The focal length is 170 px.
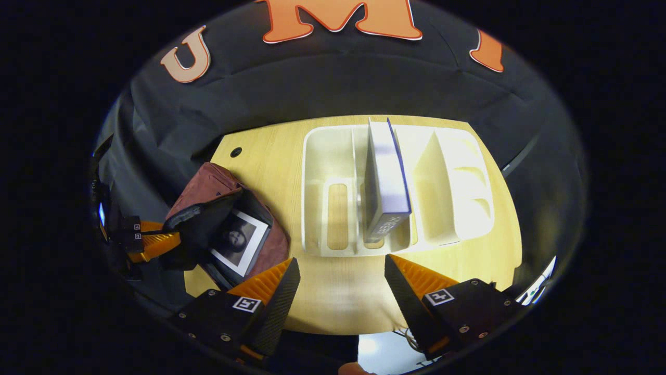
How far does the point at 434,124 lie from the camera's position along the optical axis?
20.08 inches

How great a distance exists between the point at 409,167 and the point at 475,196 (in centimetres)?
19.8

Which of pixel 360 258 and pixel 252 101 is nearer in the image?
pixel 360 258

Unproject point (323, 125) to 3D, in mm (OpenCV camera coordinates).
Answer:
(-35, -273, 562)

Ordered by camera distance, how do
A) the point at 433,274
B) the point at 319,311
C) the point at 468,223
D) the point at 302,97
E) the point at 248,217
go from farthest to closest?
the point at 302,97 → the point at 248,217 → the point at 319,311 → the point at 468,223 → the point at 433,274

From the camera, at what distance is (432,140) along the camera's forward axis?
11.10 inches

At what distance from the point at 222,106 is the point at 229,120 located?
0.320 ft

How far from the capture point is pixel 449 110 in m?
0.435

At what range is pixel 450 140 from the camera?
0.842 ft

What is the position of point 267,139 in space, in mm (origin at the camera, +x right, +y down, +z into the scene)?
(-248, -226, 572)

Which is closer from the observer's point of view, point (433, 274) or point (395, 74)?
point (433, 274)

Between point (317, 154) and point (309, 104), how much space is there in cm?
28.1

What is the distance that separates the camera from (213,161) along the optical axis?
0.573 metres

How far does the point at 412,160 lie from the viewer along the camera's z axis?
35.9 cm

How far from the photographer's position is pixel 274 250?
1.141 feet

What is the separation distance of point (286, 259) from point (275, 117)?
0.540 meters

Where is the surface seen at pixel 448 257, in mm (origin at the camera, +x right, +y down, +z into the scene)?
(279, 178, 306)

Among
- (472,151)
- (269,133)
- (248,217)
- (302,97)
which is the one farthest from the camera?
(269,133)

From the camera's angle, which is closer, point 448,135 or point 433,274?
point 433,274

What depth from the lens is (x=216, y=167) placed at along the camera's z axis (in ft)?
1.255

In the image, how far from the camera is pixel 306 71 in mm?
327

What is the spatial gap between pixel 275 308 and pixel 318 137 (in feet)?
0.989
